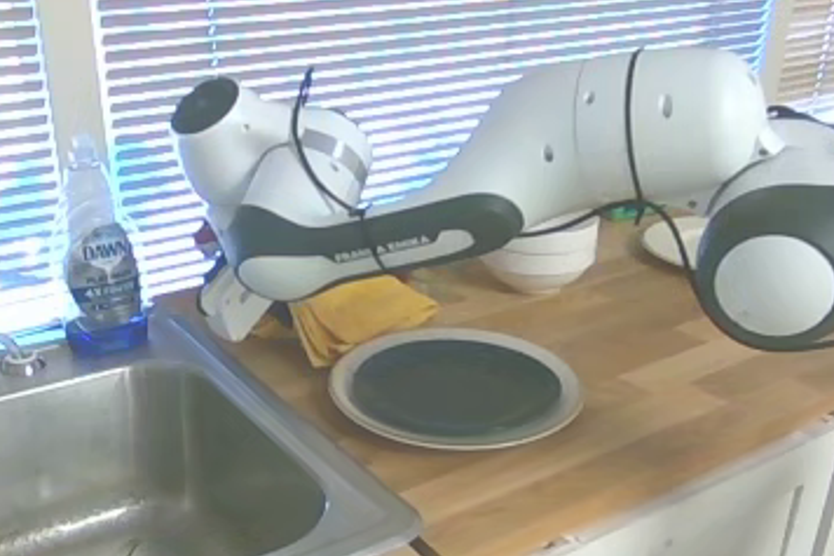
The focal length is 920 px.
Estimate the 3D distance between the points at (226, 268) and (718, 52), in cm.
48.8
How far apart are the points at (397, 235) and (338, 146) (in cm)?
13.4
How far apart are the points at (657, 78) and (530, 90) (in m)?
0.089
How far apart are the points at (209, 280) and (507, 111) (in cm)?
35.7
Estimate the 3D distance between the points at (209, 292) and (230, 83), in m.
0.211
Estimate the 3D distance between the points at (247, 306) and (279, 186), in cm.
21.1
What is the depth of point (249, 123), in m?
0.797
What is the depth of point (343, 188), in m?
0.793
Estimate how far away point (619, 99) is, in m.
0.620
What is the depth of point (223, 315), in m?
0.937
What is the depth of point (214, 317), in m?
0.949
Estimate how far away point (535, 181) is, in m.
0.665
